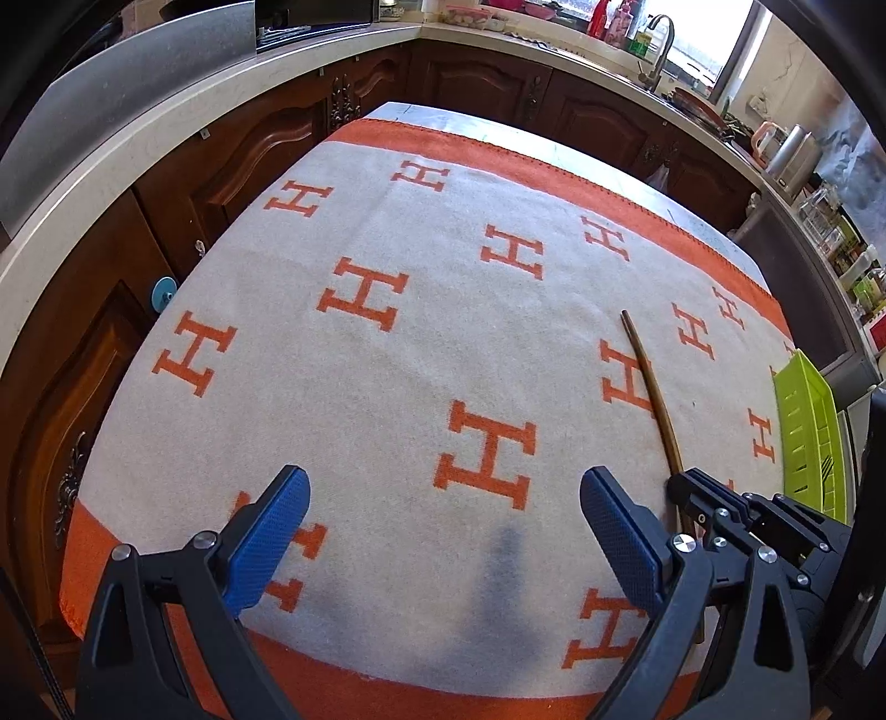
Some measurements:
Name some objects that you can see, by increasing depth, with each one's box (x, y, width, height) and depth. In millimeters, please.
wooden stick: [621, 310, 83, 334]; 151 mm
orange and white tablecloth: [61, 119, 730, 601]; 188 mm
blue round plastic object: [151, 276, 27, 37]; 241 mm

